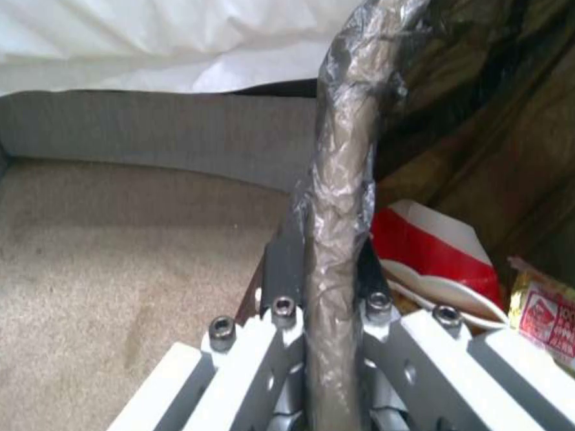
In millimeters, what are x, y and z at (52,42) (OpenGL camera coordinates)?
(-251, 139, -332)

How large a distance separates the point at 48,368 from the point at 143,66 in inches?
13.20

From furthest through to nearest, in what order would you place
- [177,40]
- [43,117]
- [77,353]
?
1. [43,117]
2. [77,353]
3. [177,40]

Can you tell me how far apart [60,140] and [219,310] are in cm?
40.1

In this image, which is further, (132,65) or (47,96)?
(47,96)

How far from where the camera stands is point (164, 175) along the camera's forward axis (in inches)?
24.55

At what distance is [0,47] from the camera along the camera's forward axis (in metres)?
0.33

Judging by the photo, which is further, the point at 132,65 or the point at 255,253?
the point at 255,253

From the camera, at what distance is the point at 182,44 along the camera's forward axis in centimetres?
35.0

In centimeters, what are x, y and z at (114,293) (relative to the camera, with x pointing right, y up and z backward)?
(-27.6, -9.4, -49.5)

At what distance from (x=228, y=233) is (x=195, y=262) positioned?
2.82 inches

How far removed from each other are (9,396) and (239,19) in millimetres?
460

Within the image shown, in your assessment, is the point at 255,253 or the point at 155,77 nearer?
the point at 155,77

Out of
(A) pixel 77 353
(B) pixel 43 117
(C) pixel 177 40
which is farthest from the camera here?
(B) pixel 43 117

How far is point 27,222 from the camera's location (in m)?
0.53

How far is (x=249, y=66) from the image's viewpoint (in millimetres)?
372

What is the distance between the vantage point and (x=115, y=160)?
625 mm

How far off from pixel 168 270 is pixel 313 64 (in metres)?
0.34

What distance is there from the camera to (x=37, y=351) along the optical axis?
433 millimetres

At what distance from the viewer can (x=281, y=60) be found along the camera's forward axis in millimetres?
377

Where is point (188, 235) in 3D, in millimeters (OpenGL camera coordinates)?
(-179, -27, -566)

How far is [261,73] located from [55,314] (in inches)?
15.99

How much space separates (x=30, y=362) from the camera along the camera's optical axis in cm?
42.5
